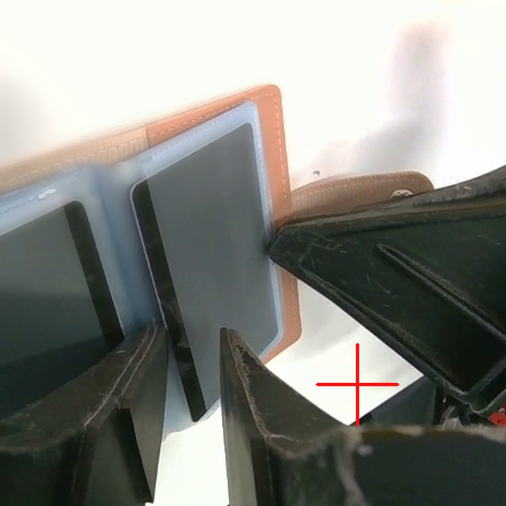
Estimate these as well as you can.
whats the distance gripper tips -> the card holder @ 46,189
0.06 m.
